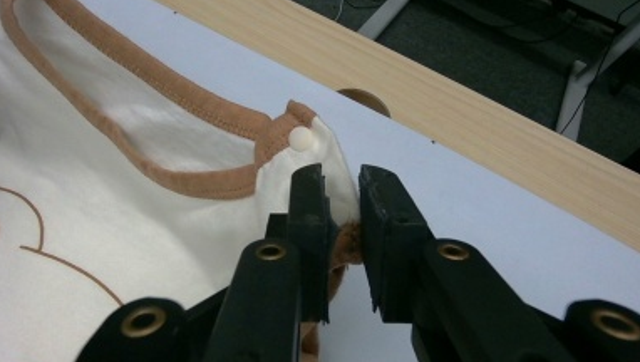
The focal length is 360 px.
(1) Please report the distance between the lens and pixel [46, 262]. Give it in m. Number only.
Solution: 0.154
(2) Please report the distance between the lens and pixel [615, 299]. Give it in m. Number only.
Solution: 0.198
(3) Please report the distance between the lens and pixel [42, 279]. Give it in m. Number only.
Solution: 0.150
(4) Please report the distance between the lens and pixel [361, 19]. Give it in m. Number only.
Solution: 1.328
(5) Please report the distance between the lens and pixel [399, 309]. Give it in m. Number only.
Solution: 0.080
